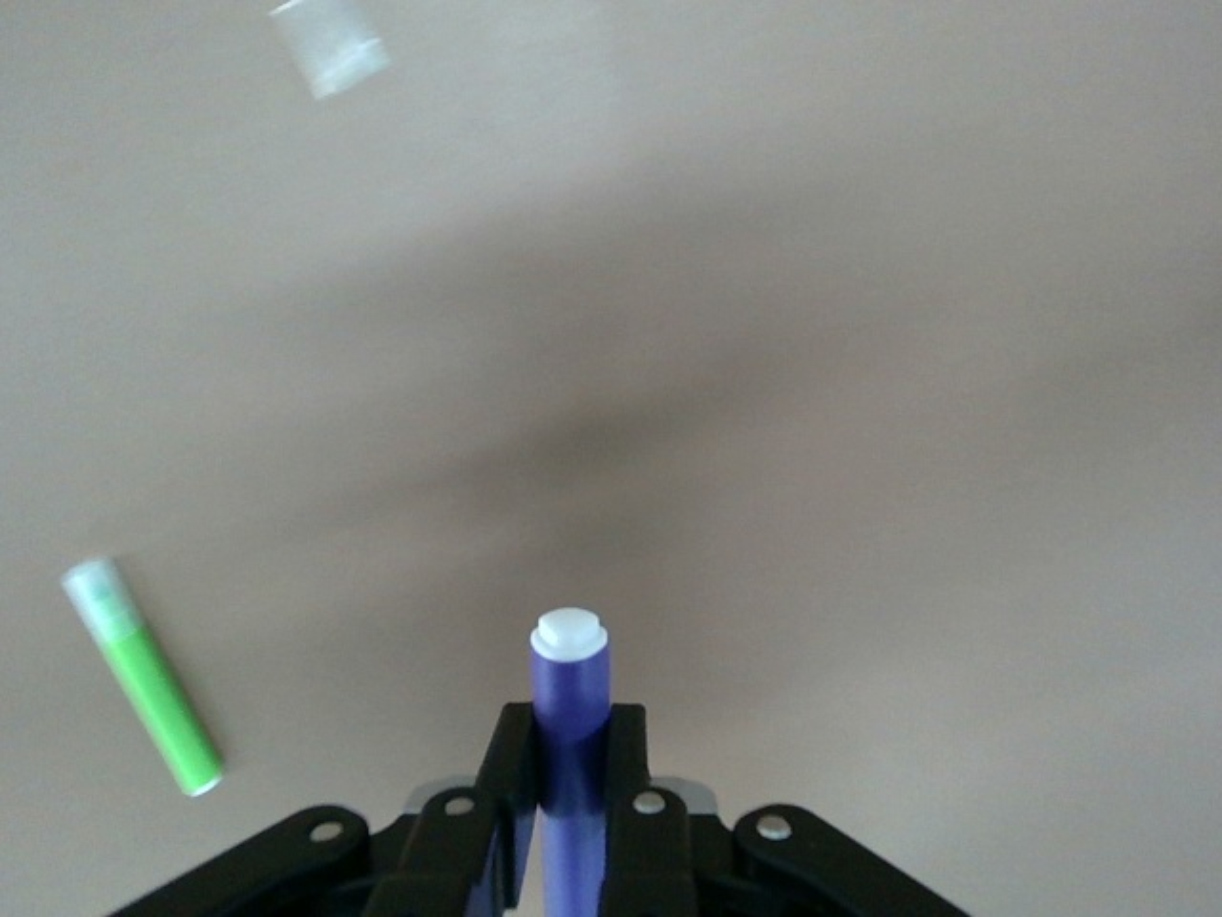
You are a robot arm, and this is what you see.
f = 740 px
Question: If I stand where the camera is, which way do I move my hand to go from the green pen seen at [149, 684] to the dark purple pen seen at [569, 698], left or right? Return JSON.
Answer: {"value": "right"}

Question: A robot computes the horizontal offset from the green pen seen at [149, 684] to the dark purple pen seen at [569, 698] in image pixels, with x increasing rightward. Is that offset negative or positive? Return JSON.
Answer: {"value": "positive"}

